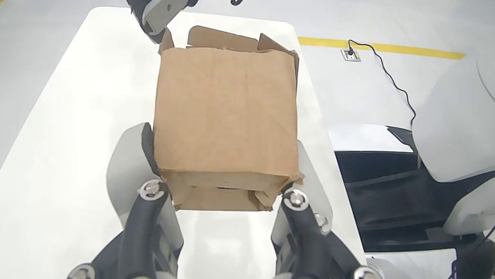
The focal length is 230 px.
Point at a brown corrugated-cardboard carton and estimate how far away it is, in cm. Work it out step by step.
Position in the image: (226, 106)
Edges: (154, 118), (296, 118)
Span in the image = 296 - 154 = 142 px
True span: about 7.2 cm
Distance = focal length * true span / span in the image = 230 * 7.2 / 142 = 11.7 cm
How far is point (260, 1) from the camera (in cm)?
196.3
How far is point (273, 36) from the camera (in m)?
0.641
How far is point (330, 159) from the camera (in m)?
0.434
